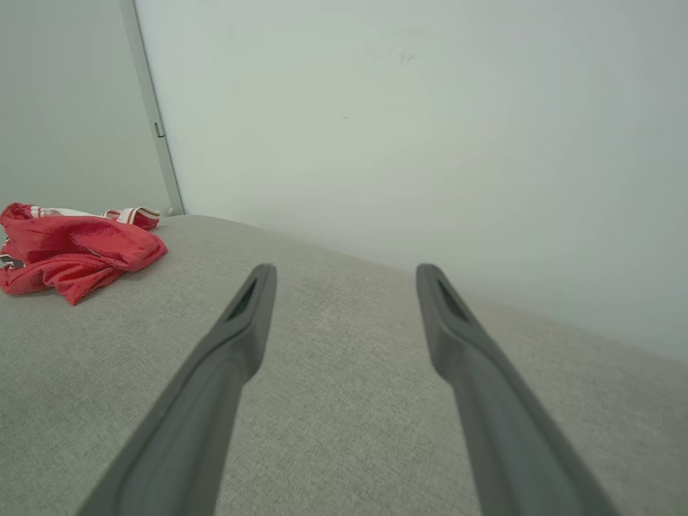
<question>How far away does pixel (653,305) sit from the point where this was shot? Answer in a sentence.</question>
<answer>From the lens, pixel (653,305) is about 0.458 meters away.</answer>
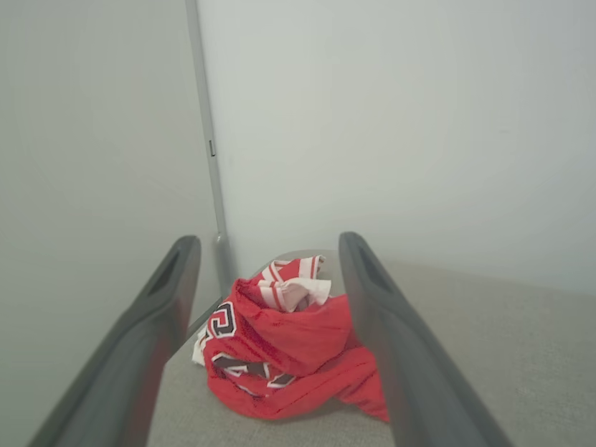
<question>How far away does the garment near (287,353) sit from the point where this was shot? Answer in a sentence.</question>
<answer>From the lens, the garment near (287,353) is about 0.281 meters away.</answer>
